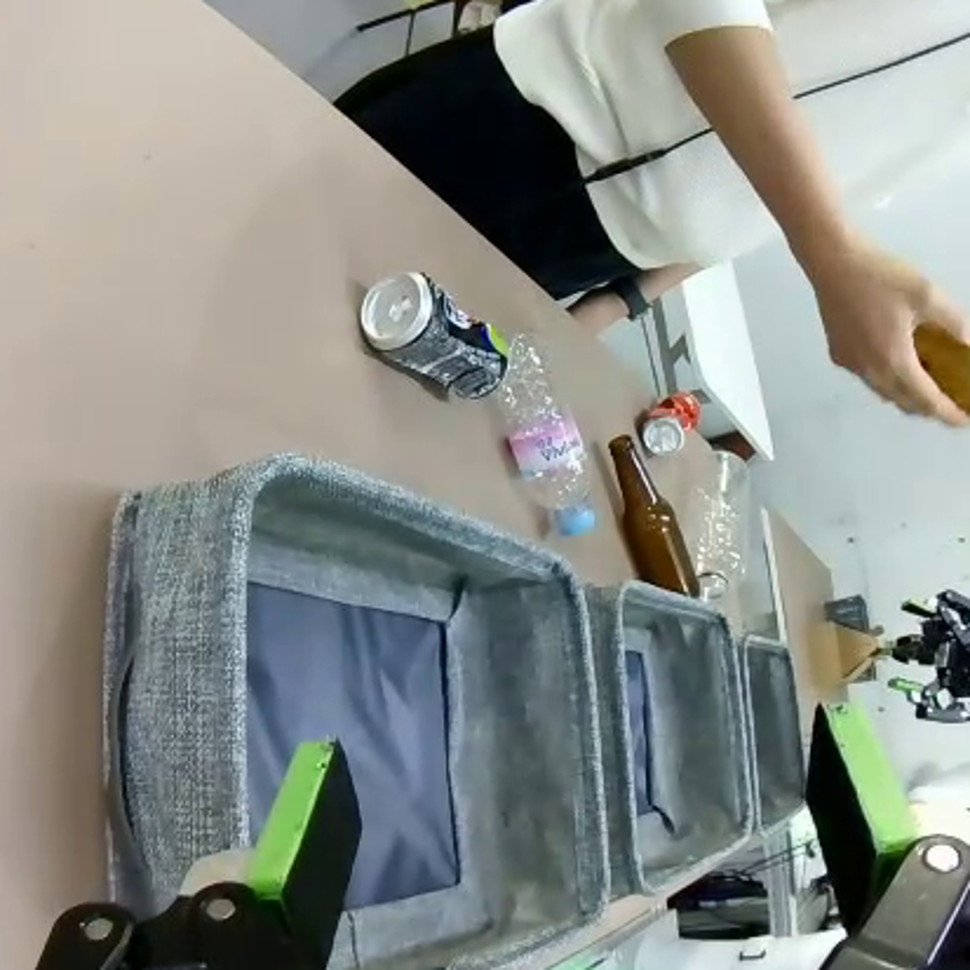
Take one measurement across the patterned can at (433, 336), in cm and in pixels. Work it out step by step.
True size ≈ 5.1 cm
Opposite edges: (408, 370), (457, 306)
Apparent size = √((457 − 408)² + (370 − 306)²) = 81 px
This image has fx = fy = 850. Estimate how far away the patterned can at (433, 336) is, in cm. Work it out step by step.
Depth = focal length × true size ÷ apparent size = 850 × 5.1 ÷ 81 = 53.5 cm
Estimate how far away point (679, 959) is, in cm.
98.6
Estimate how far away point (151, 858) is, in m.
0.271
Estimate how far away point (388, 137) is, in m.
0.782
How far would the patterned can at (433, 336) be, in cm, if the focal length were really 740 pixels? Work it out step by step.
Depth = focal length × true size ÷ apparent size = 740 × 5.1 ÷ 81 = 46.6 cm
